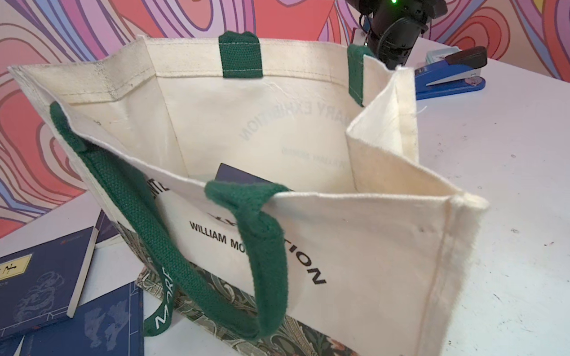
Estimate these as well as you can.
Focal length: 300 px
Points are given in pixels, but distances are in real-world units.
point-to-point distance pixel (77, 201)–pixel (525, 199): 26.4 inches
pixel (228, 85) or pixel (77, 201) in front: pixel (228, 85)
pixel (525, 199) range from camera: 12.8 inches
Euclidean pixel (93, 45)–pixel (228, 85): 13.1 inches
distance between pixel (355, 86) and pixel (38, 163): 21.8 inches
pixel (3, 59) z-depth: 19.8 inches
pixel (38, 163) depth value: 22.3 inches
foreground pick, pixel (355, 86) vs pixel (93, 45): pixel (355, 86)
